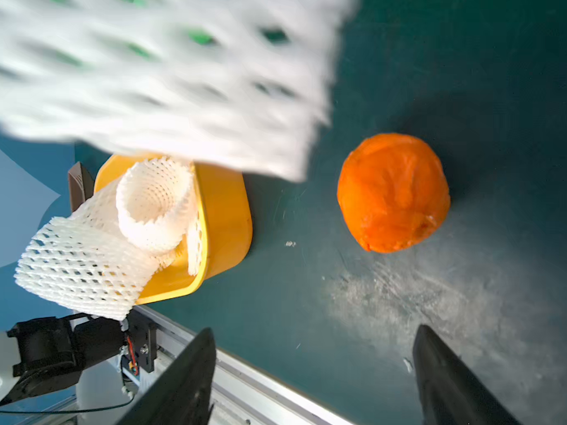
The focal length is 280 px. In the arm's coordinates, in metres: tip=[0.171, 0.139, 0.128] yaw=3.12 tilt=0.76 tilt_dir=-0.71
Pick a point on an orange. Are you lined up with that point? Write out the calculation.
Orange: at (394, 199)
Where the gripper would land, going straight down: (414, 265)
Offset right in the image ≈ 0.005 m (measured in the arm's xy plane; from this camera angle, the point appears left of the landing spot)
Offset up in the image ≈ 0.045 m
Image right, in the arm's axes = (cos(yaw), sin(yaw)) = (cos(3.12), sin(3.12)) = (-1.000, 0.022)
Image up, in the arm's axes = (-sin(yaw), cos(yaw)) = (-0.022, -1.000)
Move = offset right × image right + offset up × image up = 0.005 × (-1.000, 0.022) + 0.045 × (-0.022, -1.000) = (-0.006, -0.045) m
Target = tip + move = (0.171, 0.139) + (-0.006, -0.045) = (0.165, 0.094) m
Distance to move = √((-0.006)² + (-0.045)²) = 0.045 m
Lined up (within 0.02 m)? 0.045 ≥ 0.02, so no
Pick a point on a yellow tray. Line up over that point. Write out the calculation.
Yellow tray: at (223, 206)
Where the gripper would land, going straight down: (414, 265)
Offset right in the image ≈ -0.158 m
Offset up in the image ≈ 0.034 m
Image right, in the arm's axes = (cos(yaw), sin(yaw)) = (cos(3.12), sin(3.12)) = (-1.000, 0.022)
Image up, in the arm's axes = (-sin(yaw), cos(yaw)) = (-0.022, -1.000)
Move = offset right × image right + offset up × image up = -0.158 × (-1.000, 0.022) + 0.034 × (-0.022, -1.000) = (0.157, -0.037) m
Target = tip + move = (0.171, 0.139) + (0.157, -0.037) = (0.328, 0.102) m
Distance to move = √(0.157² + (-0.037)²) = 0.161 m
Already lined up (within 0.02 m)? 0.161 ≥ 0.02, so no
